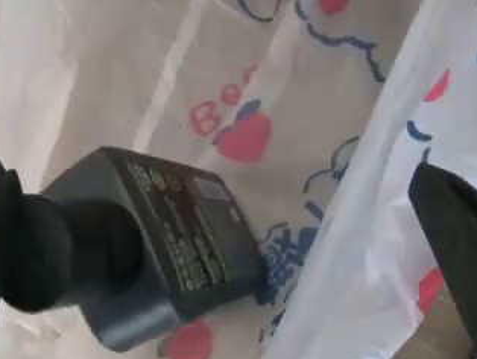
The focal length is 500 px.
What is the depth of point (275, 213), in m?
0.224
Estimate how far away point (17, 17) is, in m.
0.230
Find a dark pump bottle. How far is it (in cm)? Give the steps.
Location: (143, 244)
Endpoints: (81, 160), (161, 333)
Span in the image = √((161 − 81)² + (333 − 160)²) = 191 px
Physical span ≈ 6.0 cm
Distance from the camera = focal length × physical span / span in the image = 500 × 6.0 / 191 = 15.7 cm
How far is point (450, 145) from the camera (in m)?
0.132
